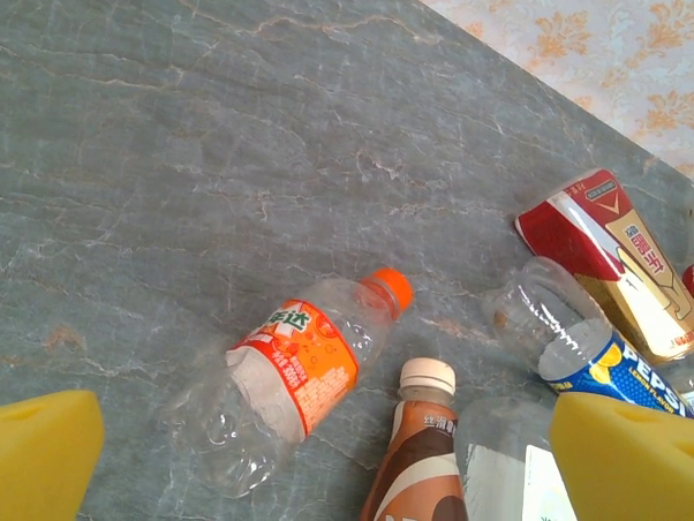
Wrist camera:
[INFO] the white cap located at [428, 375] separation from fingertips: 7.3 inches
[INFO] lateral correction for the blue-labelled bottle located at [579, 348]: 6.2 inches to the right
[INFO] fingertips to the blue-labelled bottle located at [579, 348] along approach axis: 6.2 inches
